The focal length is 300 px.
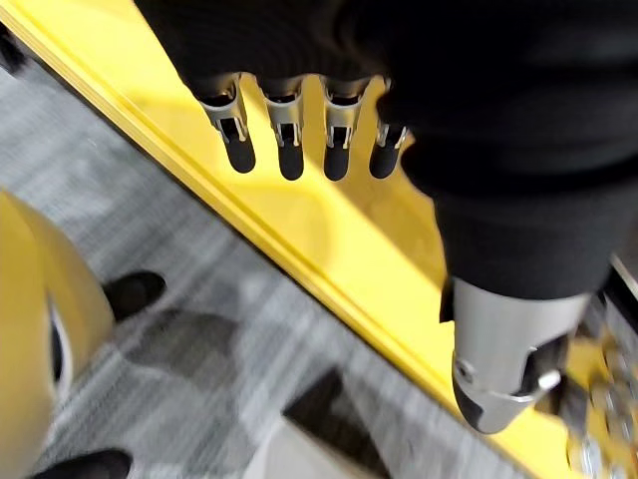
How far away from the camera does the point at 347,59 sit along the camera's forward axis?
0.235ft

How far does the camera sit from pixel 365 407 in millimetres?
656

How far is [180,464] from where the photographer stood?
0.48 m

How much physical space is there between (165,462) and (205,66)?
23.47 inches

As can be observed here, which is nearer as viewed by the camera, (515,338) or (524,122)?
(524,122)

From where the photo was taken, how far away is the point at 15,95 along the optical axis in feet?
1.63

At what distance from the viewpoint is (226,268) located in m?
0.59

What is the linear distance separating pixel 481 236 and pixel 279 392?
57.6 centimetres

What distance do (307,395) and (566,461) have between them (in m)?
0.57

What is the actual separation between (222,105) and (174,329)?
50.6 cm

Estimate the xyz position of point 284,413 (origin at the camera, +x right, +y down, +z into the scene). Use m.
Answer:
(-0.084, 0.315, 0.572)

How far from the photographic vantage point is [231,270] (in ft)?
1.94

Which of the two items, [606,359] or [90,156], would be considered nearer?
[90,156]

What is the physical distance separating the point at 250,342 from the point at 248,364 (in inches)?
1.54

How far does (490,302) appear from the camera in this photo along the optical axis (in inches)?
4.65

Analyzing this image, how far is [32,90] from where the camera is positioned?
510 mm

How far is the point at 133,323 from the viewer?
0.50 meters

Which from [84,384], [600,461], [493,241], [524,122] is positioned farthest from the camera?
[600,461]

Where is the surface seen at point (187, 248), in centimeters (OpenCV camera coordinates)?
(-26.5, 0.1, 56.4)

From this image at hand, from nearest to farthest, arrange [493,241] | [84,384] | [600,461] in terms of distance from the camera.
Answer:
[493,241]
[84,384]
[600,461]

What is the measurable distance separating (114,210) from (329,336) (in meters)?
0.48

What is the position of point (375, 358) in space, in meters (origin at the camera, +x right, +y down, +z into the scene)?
(0.109, 0.256, 0.696)

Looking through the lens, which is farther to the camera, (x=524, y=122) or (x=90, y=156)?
(x=90, y=156)
